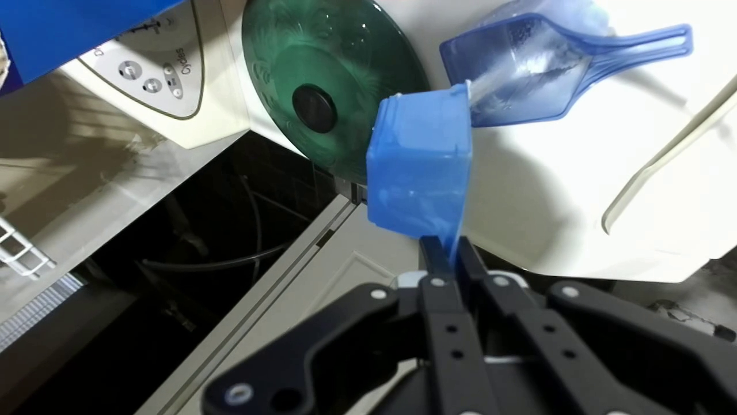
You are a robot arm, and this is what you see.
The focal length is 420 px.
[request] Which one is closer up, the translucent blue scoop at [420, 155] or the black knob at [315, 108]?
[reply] The translucent blue scoop
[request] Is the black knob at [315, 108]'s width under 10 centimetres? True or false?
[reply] True
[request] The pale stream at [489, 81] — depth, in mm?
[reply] Roughly 266 millimetres
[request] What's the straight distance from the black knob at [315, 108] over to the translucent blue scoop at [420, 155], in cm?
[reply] Roughly 29 centimetres
